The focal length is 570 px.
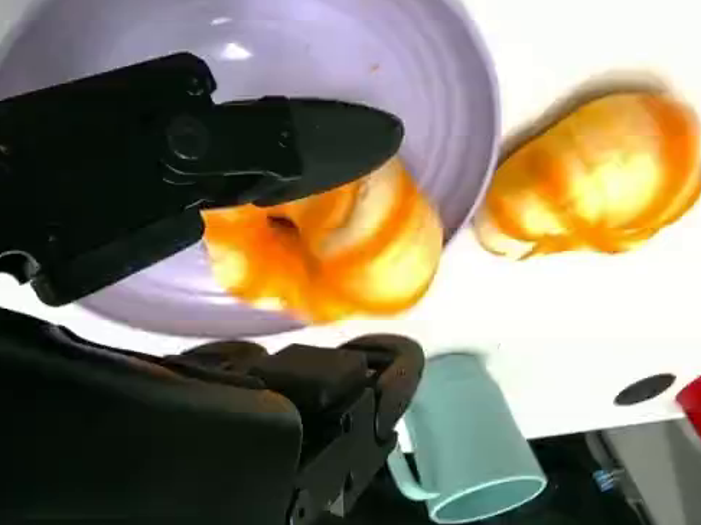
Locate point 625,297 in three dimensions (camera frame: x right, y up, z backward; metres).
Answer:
(0.188, -0.025, -0.399)

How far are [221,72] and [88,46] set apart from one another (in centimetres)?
4.5

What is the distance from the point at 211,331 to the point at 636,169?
0.674ft

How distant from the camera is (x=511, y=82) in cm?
24.1

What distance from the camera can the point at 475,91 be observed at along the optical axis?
0.697 feet

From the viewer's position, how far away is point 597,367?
0.477 m

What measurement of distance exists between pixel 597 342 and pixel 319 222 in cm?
30.7

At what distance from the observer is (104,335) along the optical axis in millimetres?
299

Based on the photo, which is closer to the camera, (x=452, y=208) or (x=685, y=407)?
(x=452, y=208)

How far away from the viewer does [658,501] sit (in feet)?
5.965

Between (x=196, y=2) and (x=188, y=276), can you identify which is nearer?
(x=196, y=2)

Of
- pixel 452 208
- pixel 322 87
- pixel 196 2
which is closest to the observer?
pixel 196 2

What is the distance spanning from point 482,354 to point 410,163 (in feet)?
0.688

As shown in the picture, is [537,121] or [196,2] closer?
[196,2]

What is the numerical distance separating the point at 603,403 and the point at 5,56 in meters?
0.550

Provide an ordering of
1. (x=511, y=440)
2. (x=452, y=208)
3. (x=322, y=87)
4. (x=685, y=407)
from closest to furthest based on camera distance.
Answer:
1. (x=322, y=87)
2. (x=452, y=208)
3. (x=511, y=440)
4. (x=685, y=407)

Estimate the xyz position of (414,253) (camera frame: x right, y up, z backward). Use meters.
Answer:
(0.026, 0.004, -0.237)

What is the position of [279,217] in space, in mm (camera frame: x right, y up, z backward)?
(-32, 20, -248)

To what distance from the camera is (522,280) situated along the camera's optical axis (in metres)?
0.354

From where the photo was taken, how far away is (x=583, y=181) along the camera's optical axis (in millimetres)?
246

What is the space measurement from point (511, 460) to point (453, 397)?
5.4cm

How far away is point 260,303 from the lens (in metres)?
0.263

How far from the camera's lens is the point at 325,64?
0.682 ft
